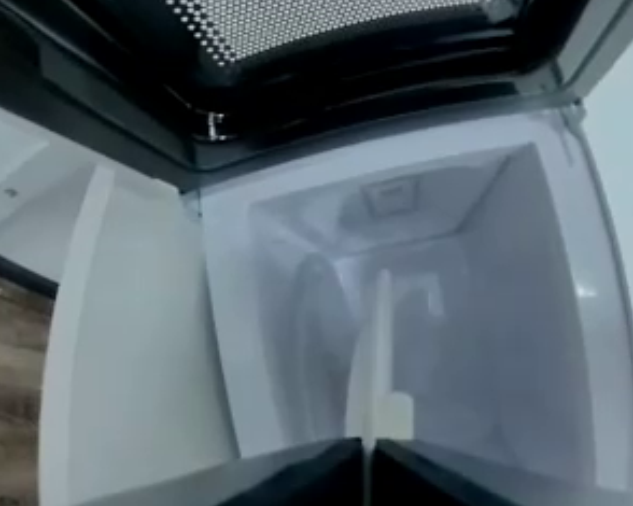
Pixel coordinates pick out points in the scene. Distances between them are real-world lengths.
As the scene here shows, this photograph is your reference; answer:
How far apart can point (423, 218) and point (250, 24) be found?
0.299 metres

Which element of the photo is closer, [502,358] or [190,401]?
[190,401]

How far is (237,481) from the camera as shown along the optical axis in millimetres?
70

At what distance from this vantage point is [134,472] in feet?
0.360

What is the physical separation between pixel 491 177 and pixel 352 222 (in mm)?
166

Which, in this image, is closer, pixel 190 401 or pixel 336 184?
pixel 190 401

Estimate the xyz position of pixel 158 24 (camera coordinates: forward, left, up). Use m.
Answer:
(0.094, 0.054, 0.075)

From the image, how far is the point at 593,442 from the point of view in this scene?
11.9 cm

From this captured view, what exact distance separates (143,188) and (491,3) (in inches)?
6.93

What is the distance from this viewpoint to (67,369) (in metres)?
0.106

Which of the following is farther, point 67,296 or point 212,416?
point 212,416

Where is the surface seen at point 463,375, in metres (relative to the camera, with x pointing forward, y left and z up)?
(0.357, -0.181, -0.152)

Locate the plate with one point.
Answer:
(375,339)

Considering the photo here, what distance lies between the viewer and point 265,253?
19.7 cm

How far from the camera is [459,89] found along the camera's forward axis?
0.128 meters

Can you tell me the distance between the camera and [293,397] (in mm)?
171

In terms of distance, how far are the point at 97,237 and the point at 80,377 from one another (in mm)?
60

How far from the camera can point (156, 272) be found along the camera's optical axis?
0.515 feet
